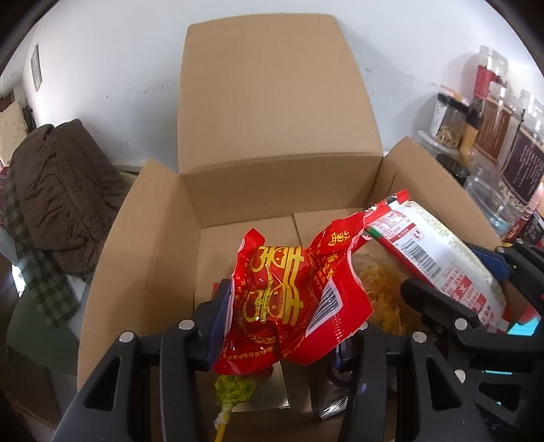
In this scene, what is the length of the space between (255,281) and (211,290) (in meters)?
0.114

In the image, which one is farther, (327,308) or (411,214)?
(411,214)

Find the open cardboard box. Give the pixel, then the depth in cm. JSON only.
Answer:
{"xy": [163, 238], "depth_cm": 14.9}

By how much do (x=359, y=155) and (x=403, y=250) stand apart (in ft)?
0.464

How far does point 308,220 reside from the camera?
0.835 feet

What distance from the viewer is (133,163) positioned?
629 millimetres

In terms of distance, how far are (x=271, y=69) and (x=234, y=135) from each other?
96mm

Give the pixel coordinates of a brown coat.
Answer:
[57,183]

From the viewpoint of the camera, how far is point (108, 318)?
8.0cm

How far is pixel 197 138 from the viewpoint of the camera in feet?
0.629

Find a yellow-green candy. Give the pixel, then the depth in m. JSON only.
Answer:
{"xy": [234, 391], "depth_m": 0.092}

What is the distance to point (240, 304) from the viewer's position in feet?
0.322

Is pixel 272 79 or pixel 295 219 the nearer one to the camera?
pixel 272 79

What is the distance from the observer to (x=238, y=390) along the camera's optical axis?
0.305ft

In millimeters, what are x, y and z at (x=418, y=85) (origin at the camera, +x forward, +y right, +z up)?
(208, 235, 232)

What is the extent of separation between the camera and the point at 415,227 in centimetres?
11.0

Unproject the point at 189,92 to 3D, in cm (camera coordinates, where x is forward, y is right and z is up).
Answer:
(18.5, -9.3, 15.7)

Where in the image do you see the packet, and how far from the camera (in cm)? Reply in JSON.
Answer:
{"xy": [435, 258], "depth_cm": 9.3}

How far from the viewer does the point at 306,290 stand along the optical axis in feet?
0.323

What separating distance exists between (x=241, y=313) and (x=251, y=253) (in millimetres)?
39

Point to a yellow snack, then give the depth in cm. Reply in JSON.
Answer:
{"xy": [380, 289], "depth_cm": 12.9}

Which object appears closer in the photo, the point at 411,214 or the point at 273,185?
the point at 411,214
